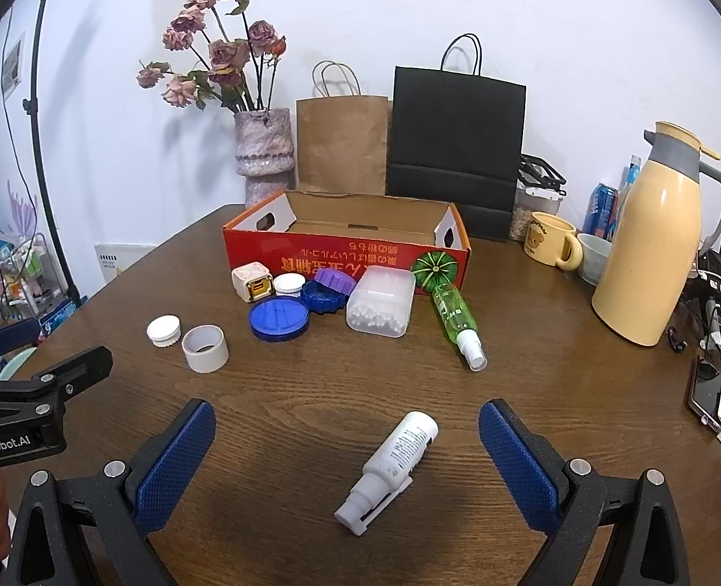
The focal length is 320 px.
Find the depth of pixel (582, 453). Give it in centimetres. It's 20 centimetres away.
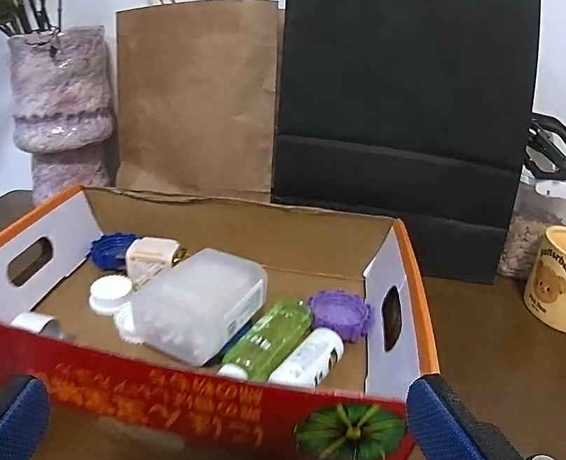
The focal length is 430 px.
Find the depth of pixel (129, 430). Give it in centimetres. It's 23 centimetres away.
